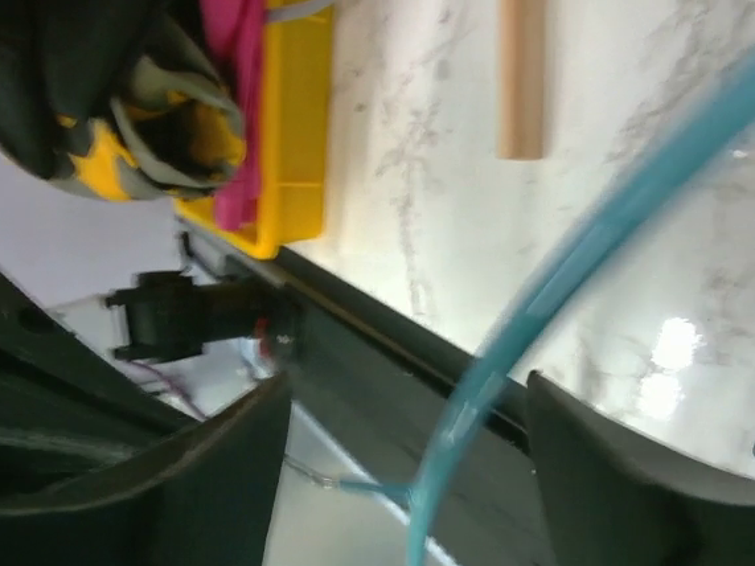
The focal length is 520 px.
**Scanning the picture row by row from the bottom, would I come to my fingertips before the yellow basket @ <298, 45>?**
yes

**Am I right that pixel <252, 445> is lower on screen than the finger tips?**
yes

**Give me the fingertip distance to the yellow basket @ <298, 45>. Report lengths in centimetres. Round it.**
34 cm

